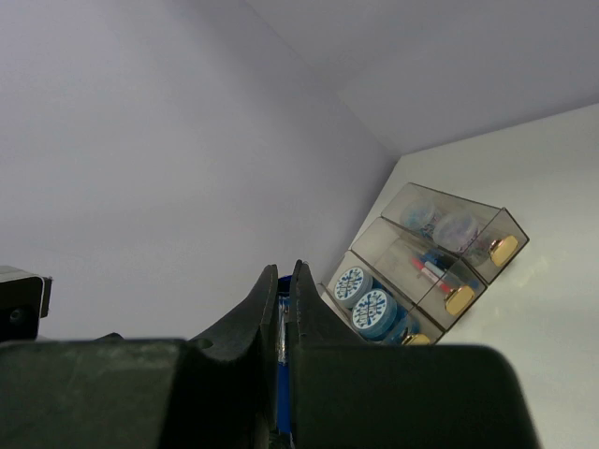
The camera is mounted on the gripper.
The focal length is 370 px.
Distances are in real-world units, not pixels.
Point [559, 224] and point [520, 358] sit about 175mm from each other.
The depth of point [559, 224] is 442mm.
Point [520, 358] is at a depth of 377mm.
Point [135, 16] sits 608mm from the camera.
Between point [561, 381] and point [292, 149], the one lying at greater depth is point [292, 149].
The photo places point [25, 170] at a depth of 523mm.
